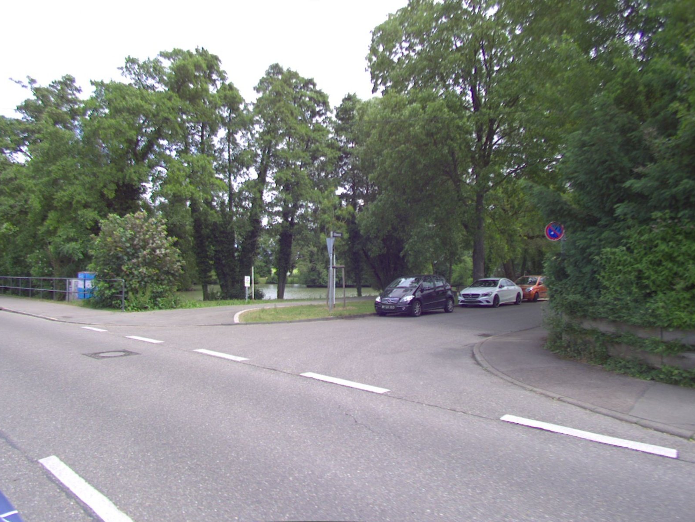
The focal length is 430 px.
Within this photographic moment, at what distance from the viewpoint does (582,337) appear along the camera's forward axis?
26.7 feet

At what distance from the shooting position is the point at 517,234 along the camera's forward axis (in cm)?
2782

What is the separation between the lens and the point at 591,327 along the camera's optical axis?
7908mm

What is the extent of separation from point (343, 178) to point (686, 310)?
32.6 m

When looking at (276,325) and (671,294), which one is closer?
(671,294)

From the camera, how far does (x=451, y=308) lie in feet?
60.1

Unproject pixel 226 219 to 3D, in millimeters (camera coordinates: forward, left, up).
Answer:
(31959, 9081, 3007)

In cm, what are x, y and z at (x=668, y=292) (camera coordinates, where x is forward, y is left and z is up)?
(645, -450, -44)

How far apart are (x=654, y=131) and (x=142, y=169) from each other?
2179 cm

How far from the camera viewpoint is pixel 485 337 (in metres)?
10.8

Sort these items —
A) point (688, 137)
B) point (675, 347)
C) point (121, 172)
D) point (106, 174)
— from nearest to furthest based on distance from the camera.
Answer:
point (675, 347)
point (688, 137)
point (106, 174)
point (121, 172)

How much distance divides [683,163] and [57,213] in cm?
2531

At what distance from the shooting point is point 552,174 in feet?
77.4

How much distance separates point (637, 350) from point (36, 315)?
1762 centimetres

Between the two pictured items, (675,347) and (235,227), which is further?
(235,227)

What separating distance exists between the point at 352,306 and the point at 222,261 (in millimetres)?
15898

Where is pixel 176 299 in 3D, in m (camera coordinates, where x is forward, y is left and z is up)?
(17.97, 7.31, -1.57)

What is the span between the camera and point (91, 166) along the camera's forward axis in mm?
21838

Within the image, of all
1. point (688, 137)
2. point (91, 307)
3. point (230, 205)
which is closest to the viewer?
point (688, 137)

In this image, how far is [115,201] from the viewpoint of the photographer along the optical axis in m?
23.8

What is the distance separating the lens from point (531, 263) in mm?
76166

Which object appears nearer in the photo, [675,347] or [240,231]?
[675,347]

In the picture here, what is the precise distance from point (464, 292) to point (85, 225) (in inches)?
814
